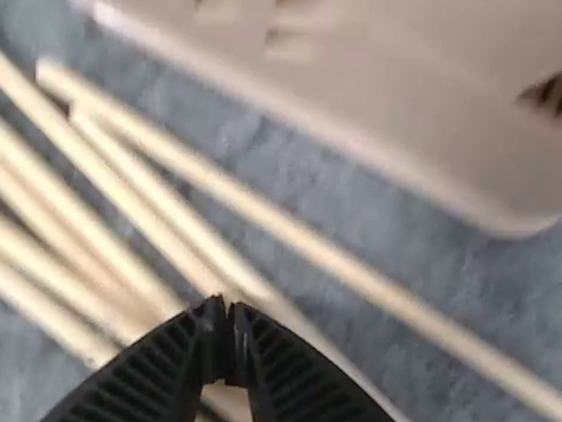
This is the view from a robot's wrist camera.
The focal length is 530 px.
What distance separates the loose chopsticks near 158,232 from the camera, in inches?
5.0 inches
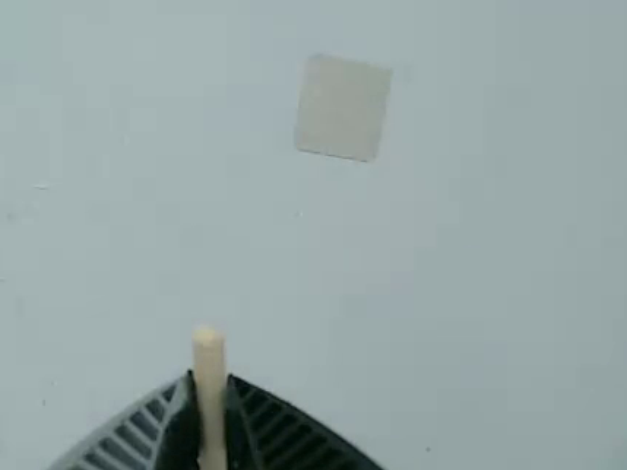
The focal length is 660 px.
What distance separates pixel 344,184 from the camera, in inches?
15.5 inches
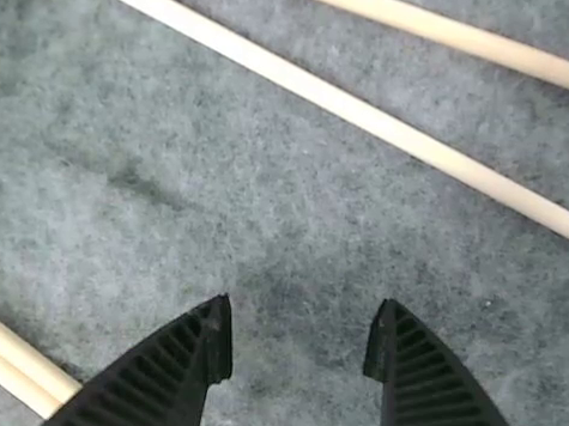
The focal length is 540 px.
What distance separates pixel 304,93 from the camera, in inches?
5.3 inches
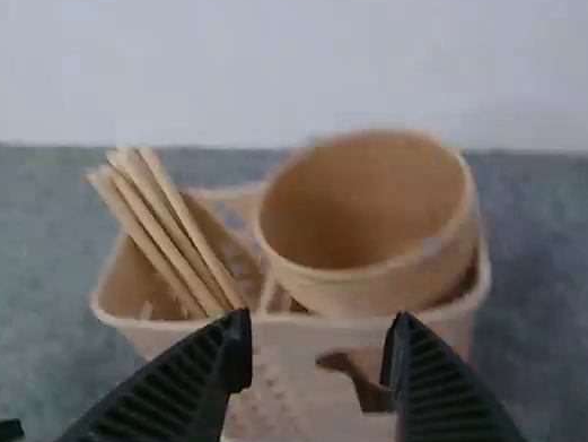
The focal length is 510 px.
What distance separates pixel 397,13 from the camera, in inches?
14.8 inches
